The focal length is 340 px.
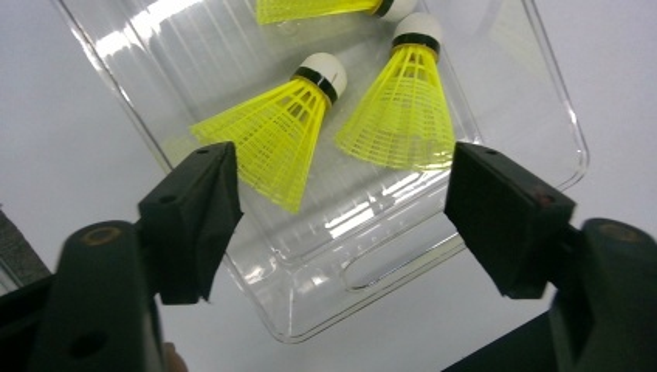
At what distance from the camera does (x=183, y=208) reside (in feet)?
0.241

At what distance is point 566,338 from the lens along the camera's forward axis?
68 millimetres

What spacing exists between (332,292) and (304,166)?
95mm

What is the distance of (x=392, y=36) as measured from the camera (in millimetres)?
197

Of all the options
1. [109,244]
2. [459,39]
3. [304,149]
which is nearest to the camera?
[109,244]

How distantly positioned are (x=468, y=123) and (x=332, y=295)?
141mm

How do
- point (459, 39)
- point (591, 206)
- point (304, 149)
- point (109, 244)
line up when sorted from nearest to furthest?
point (109, 244), point (304, 149), point (459, 39), point (591, 206)

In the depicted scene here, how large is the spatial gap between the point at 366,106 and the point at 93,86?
0.146 m

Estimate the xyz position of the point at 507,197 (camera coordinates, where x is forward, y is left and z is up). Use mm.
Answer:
(83, -45, -3)

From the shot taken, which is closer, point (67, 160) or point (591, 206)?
point (67, 160)

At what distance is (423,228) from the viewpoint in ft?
0.726

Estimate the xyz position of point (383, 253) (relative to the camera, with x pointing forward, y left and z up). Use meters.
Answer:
(0.220, -0.037, -0.045)

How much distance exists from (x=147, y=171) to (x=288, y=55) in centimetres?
10.4

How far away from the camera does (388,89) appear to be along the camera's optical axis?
16.0cm

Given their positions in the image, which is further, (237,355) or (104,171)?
(237,355)

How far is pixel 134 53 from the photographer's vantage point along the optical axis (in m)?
0.179

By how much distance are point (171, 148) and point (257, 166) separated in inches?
2.43

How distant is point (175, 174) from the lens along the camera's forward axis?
8.7 centimetres

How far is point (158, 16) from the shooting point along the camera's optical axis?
177 mm

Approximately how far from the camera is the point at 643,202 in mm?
243

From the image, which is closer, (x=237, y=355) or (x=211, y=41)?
(x=211, y=41)

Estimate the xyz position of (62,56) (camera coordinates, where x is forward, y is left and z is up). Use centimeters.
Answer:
(17.4, 13.9, 6.8)

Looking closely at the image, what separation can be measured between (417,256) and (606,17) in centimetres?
19.5
